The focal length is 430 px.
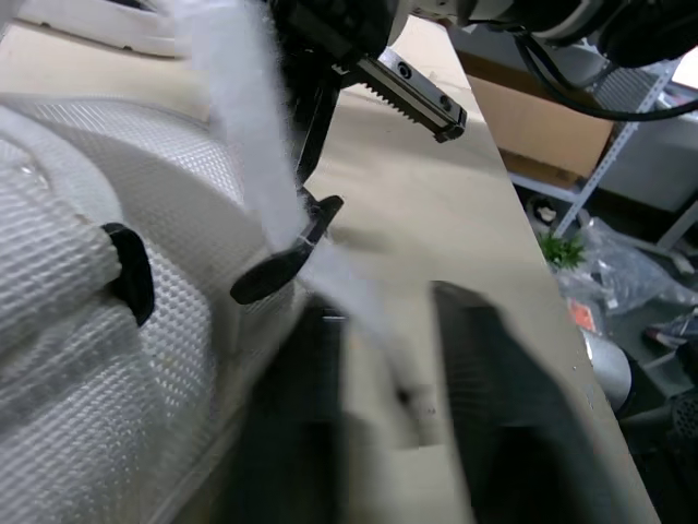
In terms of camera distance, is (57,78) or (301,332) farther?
(57,78)

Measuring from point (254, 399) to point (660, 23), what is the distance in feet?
0.936

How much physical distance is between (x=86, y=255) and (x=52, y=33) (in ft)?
0.881

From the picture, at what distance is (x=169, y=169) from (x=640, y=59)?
27.7cm

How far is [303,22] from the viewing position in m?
0.124

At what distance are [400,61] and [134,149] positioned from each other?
9.7 cm

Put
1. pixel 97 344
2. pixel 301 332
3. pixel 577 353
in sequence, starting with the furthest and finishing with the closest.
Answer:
1. pixel 577 353
2. pixel 301 332
3. pixel 97 344

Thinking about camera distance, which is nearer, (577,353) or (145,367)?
(145,367)

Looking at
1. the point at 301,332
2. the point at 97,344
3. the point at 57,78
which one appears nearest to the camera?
the point at 97,344

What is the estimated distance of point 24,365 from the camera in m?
0.049

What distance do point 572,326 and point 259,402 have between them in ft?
0.427

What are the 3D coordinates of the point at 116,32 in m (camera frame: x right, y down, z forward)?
(-0.135, -0.133, 0.244)

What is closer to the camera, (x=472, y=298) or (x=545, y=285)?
(x=472, y=298)

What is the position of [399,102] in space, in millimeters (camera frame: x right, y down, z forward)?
(17, -57, 151)

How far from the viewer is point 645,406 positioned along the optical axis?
29.8cm

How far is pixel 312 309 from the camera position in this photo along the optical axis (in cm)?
8.3

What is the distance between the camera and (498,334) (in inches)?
2.98

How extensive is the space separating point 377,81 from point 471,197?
9.3 cm

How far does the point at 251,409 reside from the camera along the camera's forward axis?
66 mm

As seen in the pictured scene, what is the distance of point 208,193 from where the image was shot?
0.268ft

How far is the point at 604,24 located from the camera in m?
0.240

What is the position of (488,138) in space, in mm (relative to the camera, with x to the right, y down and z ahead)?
(91, -84, 287)

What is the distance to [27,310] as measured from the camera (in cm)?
4.8
